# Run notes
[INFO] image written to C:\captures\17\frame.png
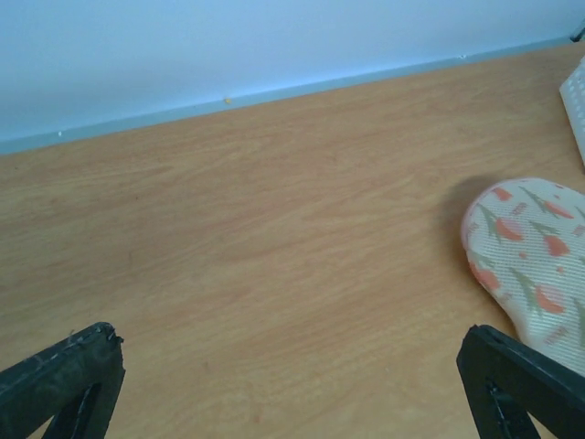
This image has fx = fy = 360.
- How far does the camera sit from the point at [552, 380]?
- About 6.4 centimetres
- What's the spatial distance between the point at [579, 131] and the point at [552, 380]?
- About 59.8 centimetres
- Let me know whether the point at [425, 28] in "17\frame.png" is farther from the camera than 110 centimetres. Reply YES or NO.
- NO
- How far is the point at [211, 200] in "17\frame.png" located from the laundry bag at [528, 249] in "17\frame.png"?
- About 31.4 centimetres
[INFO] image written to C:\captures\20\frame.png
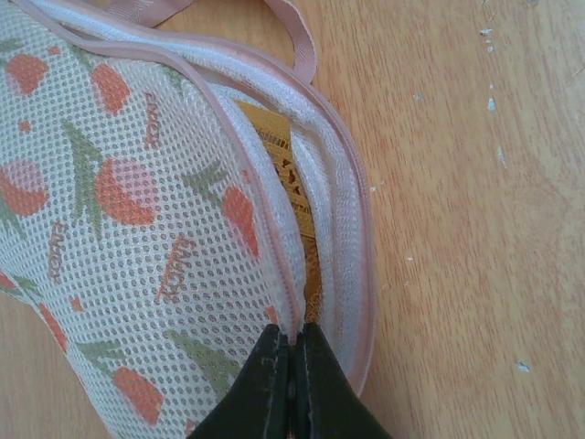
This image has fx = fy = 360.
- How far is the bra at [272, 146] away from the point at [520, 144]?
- About 8.7 centimetres
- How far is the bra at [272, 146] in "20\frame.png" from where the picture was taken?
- About 13.1 centimetres
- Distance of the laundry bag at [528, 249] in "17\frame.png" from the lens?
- About 33.6 centimetres
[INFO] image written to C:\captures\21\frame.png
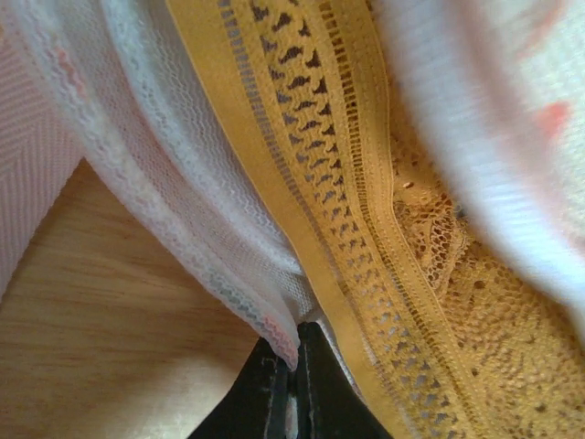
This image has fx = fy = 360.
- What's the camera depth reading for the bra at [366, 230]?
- About 10.4 centimetres
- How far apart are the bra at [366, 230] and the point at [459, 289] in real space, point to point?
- About 4.3 centimetres
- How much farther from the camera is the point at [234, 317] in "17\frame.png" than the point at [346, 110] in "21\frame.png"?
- 21.9 centimetres
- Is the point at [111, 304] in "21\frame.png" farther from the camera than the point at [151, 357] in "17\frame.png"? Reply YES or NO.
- NO
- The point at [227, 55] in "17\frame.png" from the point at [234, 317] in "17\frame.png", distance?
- About 30.0 centimetres
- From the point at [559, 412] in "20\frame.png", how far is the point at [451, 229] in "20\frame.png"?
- About 7.0 centimetres
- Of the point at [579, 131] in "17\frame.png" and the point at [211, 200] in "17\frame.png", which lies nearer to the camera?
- The point at [211, 200] in "17\frame.png"
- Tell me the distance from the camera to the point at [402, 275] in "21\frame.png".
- About 10.7 centimetres
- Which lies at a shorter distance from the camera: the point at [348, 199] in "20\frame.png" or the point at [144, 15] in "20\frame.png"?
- The point at [348, 199] in "20\frame.png"
